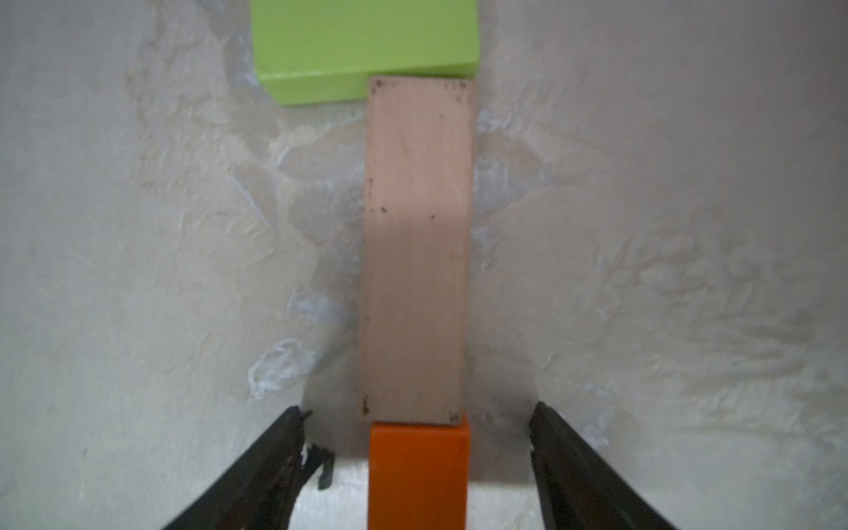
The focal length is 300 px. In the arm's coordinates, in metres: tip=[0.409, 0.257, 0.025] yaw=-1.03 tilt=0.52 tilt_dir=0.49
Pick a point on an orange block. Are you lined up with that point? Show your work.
Orange block: at (419, 455)
Spot straight below the gripper: (421, 432)
Offset right in the picture ≈ -0.001 m
Offset up in the picture ≈ -0.001 m
Picture right, in the arm's axes = (cos(yaw), sin(yaw)) = (cos(-1.03), sin(-1.03)) = (0.515, -0.857)
Picture up, in the arm's axes = (-sin(yaw), cos(yaw)) = (0.857, 0.515)
Move = offset right * picture right + offset up * picture up = -0.001 * (0.515, -0.857) + (-0.001) * (0.857, 0.515) = (-0.001, 0.000) m
Target = tip + move = (0.409, 0.257) + (-0.001, 0.000) = (0.408, 0.257) m
Length of the move = sqrt((-0.001)^2 + 0.000^2) = 0.001 m
Lined up (within 0.02 m)? 0.001 < 0.02, so yes
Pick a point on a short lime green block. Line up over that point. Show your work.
Short lime green block: at (322, 43)
Spot straight below the gripper: (421, 432)
Offset right in the picture ≈ -0.028 m
Offset up in the picture ≈ 0.105 m
Picture right, in the arm's axes = (cos(yaw), sin(yaw)) = (cos(-1.03), sin(-1.03)) = (0.515, -0.857)
Picture up, in the arm's axes = (-sin(yaw), cos(yaw)) = (0.857, 0.515)
Move = offset right * picture right + offset up * picture up = -0.028 * (0.515, -0.857) + 0.105 * (0.857, 0.515) = (0.076, 0.078) m
Target = tip + move = (0.409, 0.257) + (0.076, 0.078) = (0.485, 0.335) m
Length of the move = sqrt(0.076^2 + 0.078^2) = 0.109 m
Lined up before the move (within 0.02 m)? 0.109 >= 0.02, so no
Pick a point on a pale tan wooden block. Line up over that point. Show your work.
Pale tan wooden block: at (422, 111)
Spot straight below the gripper: (421, 432)
Offset right in the picture ≈ -0.001 m
Offset up in the picture ≈ 0.089 m
Picture right, in the arm's axes = (cos(yaw), sin(yaw)) = (cos(-1.03), sin(-1.03)) = (0.515, -0.857)
Picture up, in the arm's axes = (-sin(yaw), cos(yaw)) = (0.857, 0.515)
Move = offset right * picture right + offset up * picture up = -0.001 * (0.515, -0.857) + 0.089 * (0.857, 0.515) = (0.076, 0.047) m
Target = tip + move = (0.409, 0.257) + (0.076, 0.047) = (0.485, 0.304) m
Length of the move = sqrt(0.076^2 + 0.047^2) = 0.089 m
Lined up before the move (within 0.02 m)? 0.089 >= 0.02, so no
